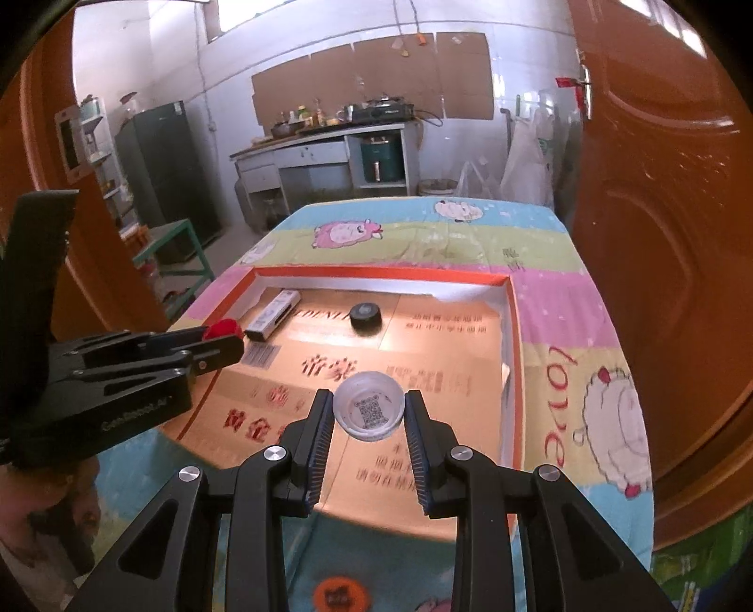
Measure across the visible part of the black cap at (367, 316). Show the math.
Actual size ≈ 2.9 cm
Endpoints: (349, 318), (381, 315)
Size in pixels = √((381 - 349)² + (318 - 315)²) = 32 px
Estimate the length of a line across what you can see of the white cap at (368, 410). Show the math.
Actual size ≈ 3.0 cm
Endpoints: (368, 371), (368, 441)
Size in pixels = 441 - 371 = 70 px
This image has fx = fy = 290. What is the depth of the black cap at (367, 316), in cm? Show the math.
Depth = focal length · actual size / size in pixels = 290 · 2.9 / 32 = 26.3 cm
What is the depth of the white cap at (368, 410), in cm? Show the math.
Depth = focal length · actual size / size in pixels = 290 · 3.0 / 70 = 12.4 cm
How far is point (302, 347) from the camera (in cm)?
26.3
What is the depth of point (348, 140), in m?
1.405
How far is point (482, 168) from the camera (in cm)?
112.3
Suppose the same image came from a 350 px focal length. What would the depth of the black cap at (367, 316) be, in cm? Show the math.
Depth = focal length · actual size / size in pixels = 350 · 2.9 / 32 = 31.7 cm
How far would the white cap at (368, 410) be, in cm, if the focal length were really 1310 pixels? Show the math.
Depth = focal length · actual size / size in pixels = 1310 · 3.0 / 70 = 56.1 cm
